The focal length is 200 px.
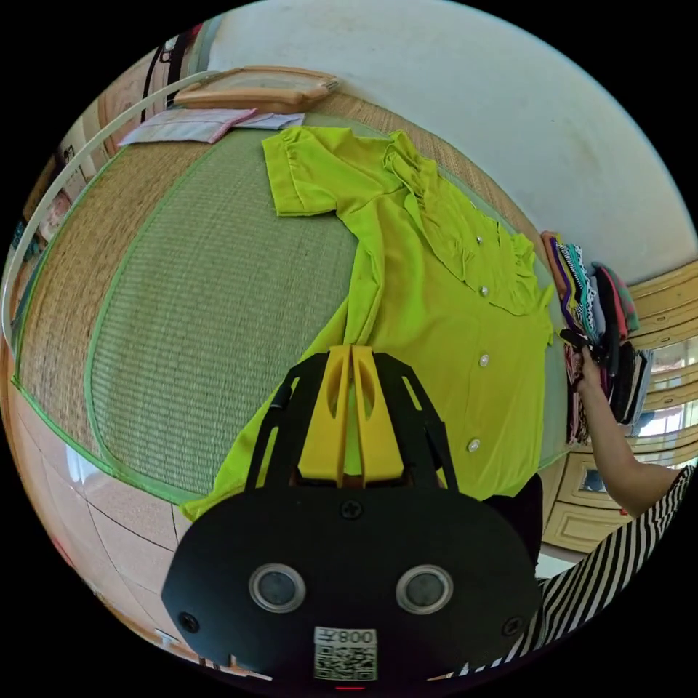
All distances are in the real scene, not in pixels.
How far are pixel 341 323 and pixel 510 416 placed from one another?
0.35m

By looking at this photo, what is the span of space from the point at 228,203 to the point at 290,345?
0.20 meters

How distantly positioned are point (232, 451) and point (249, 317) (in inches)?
5.00

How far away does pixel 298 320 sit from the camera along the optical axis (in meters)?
0.20

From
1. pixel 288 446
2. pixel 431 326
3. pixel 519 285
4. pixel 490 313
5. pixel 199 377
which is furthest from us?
pixel 519 285

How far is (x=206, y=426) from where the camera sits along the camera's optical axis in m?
0.15

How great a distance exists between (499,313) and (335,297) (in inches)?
12.96

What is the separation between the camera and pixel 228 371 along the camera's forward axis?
17.0cm

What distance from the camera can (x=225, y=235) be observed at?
184mm

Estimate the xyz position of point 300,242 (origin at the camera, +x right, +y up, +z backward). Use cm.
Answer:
(-5.9, 13.3, -21.6)

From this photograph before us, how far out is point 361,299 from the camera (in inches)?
8.73

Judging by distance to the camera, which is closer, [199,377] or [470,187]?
[199,377]

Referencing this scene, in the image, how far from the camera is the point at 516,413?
31.8 centimetres

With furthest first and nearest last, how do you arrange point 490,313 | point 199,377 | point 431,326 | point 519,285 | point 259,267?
point 519,285, point 490,313, point 431,326, point 259,267, point 199,377

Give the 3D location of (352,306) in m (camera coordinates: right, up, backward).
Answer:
(0.001, 0.054, -0.219)

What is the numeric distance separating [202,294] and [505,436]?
49.7 cm

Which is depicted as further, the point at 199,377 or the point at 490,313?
the point at 490,313

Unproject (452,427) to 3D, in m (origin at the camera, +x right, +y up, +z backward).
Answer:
(0.139, -0.098, -0.251)

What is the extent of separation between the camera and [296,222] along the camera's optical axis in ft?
0.71

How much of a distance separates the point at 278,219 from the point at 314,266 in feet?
0.26

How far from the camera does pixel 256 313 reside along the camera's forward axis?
188mm

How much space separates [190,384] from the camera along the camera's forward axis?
0.15m

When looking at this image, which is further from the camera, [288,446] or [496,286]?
[496,286]
